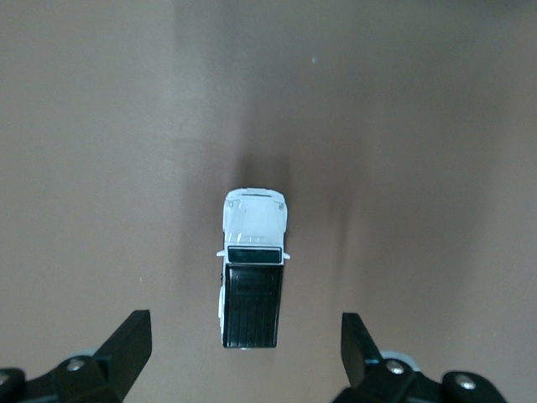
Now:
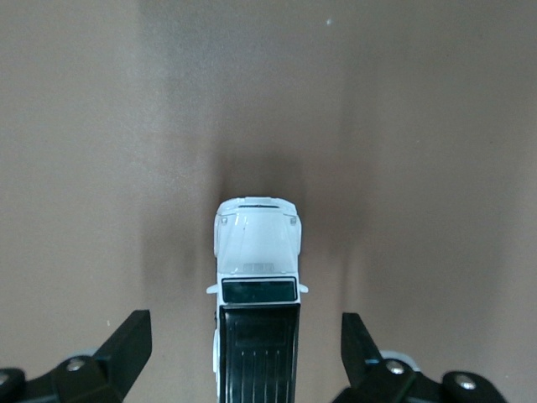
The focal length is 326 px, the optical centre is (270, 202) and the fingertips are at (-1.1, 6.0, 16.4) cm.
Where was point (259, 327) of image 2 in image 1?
[253, 280]
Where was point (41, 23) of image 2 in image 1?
[103, 56]
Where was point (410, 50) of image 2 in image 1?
[376, 82]
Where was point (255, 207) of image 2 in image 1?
[254, 196]
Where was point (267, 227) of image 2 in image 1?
[261, 211]
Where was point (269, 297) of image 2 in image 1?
[261, 260]
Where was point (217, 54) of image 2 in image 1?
[230, 81]
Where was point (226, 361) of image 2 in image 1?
[229, 303]
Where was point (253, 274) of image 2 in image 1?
[250, 244]
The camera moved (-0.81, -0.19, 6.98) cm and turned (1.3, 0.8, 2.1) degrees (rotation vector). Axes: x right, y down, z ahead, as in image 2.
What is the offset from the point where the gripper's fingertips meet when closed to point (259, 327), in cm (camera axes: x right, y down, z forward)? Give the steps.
Same point in image 1: (253, 280)
Lens distortion: small
Without the rotation = (253, 280) rotated by (-1.3, -0.8, -2.1) degrees = (251, 289)
Parallax in y = 289 - 327 = -38 px
Pixels from centre = 289 - 202 = 87 px
Depth = (focal length × move down - pixels from centre × move ahead) / parallax = (326 × (-0.19) - 87 × 6.98) / (-38) = (-61.94 - 607.26) / (-38) = -669.2 / (-38) = 17.6 cm
Right of the camera = (x - centre x) × depth / focal length = (259 - 270) × 17.6 / 326 = -0.6 cm
Down from the camera = (y - centre y) × depth / focal length = (327 - 202) × 17.6 / 326 = 6.7 cm
From the fingertips = (right, down, depth) - fingertips = (-0.6, 6.7, 17.6) - (-1.1, 6.0, 16.4) = (0.5, 0.7, 1.2) cm
Between the fingers? maybe
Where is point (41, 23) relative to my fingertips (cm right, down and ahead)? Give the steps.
Same point in image 1: (103, 56)
Lens distortion: small
Without the rotation = (103, 56) rotated by (-1.3, -0.8, -2.1) degrees = (94, 70)
Parallax in x = 94 - 41 = 53 px
Pixels from centre = 94 - 270 = -176 px
Depth = (focal length × move right - pixels from centre × move ahead) / parallax = (326 × (-0.81) - (-176) × 6.98) / 53 = (-264.06 - (-1228.48)) / 53 = 964.42 / 53 = 18.2 cm
Right of the camera ≈ -12.9 cm
Down from the camera ≈ -10.2 cm
From the fingertips = (right, down, depth) - fingertips = (-12.9, -10.2, 18.2) - (-1.1, 6.0, 16.4) = (-11.8, -16.2, 1.8) cm
Between the fingers? no
